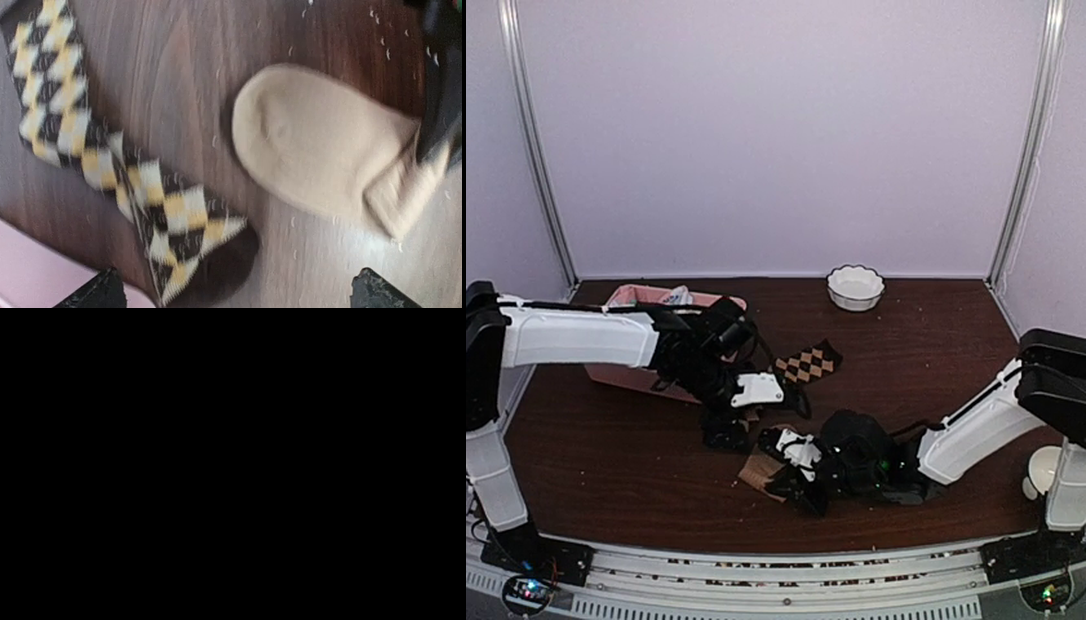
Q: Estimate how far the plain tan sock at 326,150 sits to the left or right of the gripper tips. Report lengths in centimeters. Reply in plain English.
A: I'd say 5.2 centimeters to the right.
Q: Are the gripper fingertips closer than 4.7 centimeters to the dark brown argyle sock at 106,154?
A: no
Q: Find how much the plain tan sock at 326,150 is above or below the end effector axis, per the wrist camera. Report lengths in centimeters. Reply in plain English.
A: 1.9 centimeters up relative to the gripper axis.
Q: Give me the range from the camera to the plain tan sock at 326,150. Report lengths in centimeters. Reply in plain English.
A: I'd estimate 15.8 centimeters.
